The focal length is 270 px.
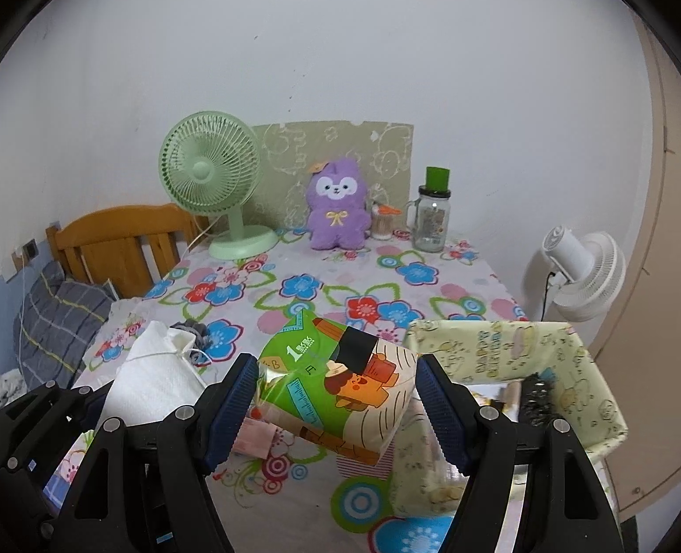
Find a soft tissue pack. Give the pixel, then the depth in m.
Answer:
(338,382), 0.108 m

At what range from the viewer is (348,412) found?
0.316ft

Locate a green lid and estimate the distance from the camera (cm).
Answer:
(437, 180), 51.2 cm

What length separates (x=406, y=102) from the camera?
0.545m

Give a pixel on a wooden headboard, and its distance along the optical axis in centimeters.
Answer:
(118, 237), 69.5 centimeters

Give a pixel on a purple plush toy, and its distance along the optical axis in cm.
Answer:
(336,206), 56.6 cm

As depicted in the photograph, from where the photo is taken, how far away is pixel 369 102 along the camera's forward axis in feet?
1.809

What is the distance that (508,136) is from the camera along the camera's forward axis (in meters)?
0.553

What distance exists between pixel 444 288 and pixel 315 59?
59.8 centimetres

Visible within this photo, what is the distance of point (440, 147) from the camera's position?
0.596 metres

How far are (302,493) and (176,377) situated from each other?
6.35 inches

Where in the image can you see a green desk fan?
(211, 172)

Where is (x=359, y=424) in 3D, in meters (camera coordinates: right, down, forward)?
(0.007, 0.056, 0.092)

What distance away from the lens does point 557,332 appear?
218mm

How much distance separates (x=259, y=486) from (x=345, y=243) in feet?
1.591

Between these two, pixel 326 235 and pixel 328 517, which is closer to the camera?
pixel 328 517

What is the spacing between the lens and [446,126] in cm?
56.6

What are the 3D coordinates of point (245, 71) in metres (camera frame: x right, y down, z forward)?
(-0.234, -0.518, 0.505)

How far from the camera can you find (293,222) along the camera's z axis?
71.4cm

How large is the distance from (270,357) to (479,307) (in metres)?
0.391

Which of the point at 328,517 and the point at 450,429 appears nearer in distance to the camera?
the point at 450,429

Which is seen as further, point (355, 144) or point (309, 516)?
point (355, 144)

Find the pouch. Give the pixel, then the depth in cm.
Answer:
(156, 377), 10.2 cm
